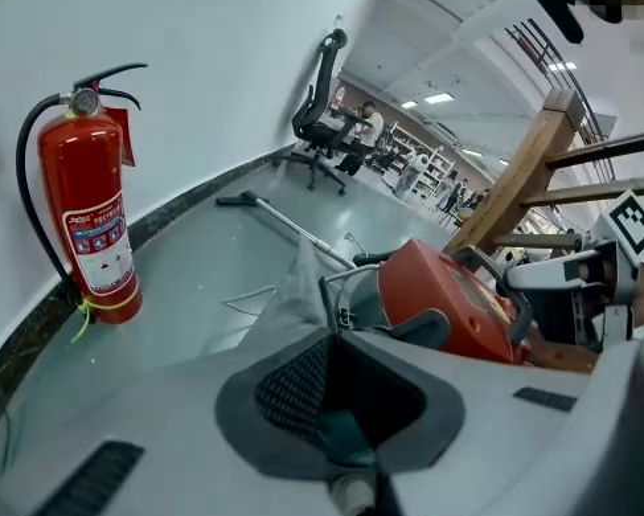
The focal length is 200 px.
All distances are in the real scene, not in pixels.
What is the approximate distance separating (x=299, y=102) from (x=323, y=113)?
1.376 feet

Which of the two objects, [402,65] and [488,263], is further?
[402,65]

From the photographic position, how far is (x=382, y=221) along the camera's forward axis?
1.690m

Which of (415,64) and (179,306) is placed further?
(415,64)

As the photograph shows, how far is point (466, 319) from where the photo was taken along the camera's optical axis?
140mm

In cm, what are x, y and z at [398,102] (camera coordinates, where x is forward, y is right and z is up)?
(441.9, 216.5, 438.6)

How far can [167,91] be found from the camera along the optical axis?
29.9cm

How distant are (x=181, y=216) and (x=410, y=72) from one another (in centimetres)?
508.6

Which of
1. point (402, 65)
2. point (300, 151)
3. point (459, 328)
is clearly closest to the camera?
point (459, 328)

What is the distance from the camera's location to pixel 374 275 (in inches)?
9.86

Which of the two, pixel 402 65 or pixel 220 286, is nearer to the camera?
pixel 220 286

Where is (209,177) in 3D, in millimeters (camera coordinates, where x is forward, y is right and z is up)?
(730, -472, 323)

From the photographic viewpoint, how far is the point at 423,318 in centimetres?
13.6

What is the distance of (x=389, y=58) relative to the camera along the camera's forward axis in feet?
9.606

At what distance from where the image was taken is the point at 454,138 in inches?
174.38

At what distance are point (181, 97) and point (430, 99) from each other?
5.263 m

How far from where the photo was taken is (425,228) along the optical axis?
2.361m

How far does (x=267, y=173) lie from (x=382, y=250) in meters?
0.941

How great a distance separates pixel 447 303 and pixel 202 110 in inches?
29.33

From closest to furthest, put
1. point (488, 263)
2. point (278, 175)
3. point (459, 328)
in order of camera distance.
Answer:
point (459, 328) < point (488, 263) < point (278, 175)

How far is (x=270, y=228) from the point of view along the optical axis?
845mm

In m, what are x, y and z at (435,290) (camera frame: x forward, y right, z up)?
(0.164, 0.101, -0.031)

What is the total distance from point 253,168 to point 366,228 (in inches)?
34.52
